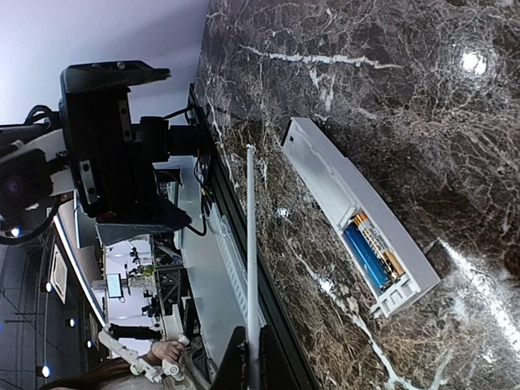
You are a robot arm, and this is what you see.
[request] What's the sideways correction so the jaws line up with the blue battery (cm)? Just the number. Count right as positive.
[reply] 6.0
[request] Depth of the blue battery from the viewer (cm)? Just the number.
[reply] 14.2
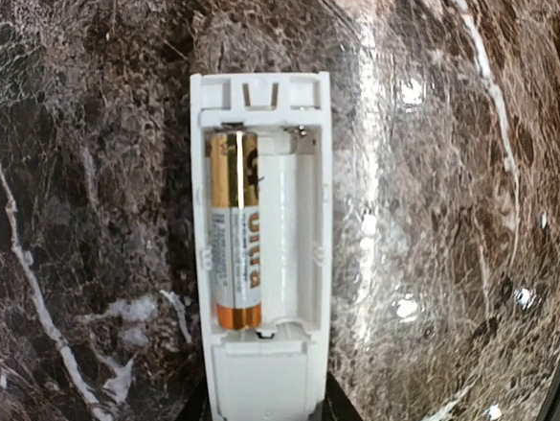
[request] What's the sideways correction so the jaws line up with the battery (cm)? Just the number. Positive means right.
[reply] -0.7
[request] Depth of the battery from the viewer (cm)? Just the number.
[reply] 6.4
